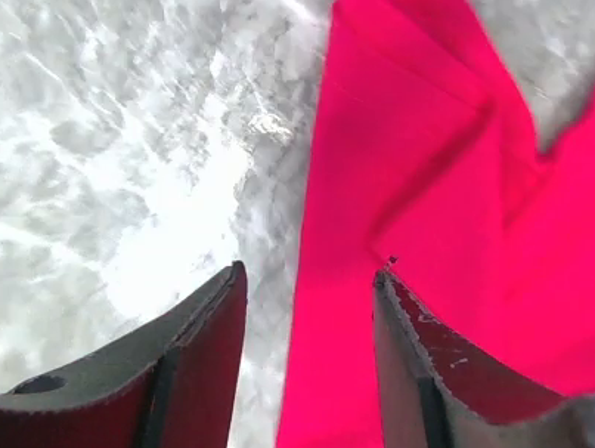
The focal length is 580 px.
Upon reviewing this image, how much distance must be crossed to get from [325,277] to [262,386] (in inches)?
2.07

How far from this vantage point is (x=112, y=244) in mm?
221

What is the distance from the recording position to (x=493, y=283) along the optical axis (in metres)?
0.21

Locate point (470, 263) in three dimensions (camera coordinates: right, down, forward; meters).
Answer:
(0.064, 0.015, 0.211)

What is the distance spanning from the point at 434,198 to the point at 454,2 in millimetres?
69

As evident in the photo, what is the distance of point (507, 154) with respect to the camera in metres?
0.20

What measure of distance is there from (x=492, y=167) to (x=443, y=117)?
25 millimetres

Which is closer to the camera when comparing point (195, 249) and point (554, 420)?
point (554, 420)

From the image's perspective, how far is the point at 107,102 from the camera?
0.693 ft

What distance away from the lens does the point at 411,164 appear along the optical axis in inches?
8.17

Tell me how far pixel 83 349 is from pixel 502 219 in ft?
0.55

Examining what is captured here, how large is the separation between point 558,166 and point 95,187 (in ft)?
0.56

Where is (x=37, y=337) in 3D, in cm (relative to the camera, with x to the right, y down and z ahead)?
(-10.0, 4.4, 23.0)

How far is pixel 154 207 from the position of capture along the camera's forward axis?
21.8 centimetres

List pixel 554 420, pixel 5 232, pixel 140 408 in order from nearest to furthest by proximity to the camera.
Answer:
pixel 554 420, pixel 140 408, pixel 5 232

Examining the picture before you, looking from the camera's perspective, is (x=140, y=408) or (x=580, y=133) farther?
(x=580, y=133)

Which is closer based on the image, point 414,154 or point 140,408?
point 140,408

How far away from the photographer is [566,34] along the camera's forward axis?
20.0 cm

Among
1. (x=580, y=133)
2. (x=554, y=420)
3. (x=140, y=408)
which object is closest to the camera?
(x=554, y=420)

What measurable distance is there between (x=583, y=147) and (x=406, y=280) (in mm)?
80

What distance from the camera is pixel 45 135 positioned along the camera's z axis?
0.21 meters

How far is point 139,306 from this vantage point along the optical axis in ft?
0.74

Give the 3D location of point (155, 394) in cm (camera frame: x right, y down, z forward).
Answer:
(-1.9, 2.3, 7.9)
